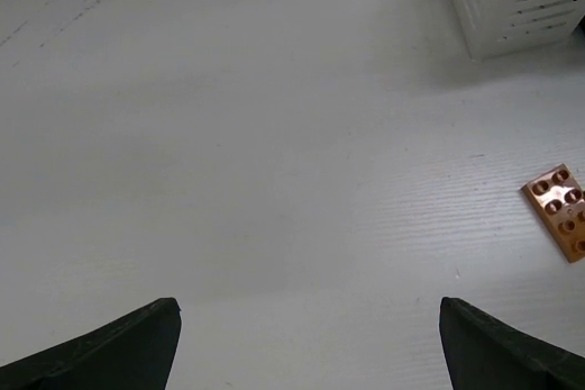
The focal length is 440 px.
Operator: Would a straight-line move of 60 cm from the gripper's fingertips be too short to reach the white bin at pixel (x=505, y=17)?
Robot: Nope
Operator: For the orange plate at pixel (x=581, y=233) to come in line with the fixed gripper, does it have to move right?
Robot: Nope
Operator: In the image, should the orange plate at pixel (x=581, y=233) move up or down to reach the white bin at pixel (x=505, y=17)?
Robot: Up
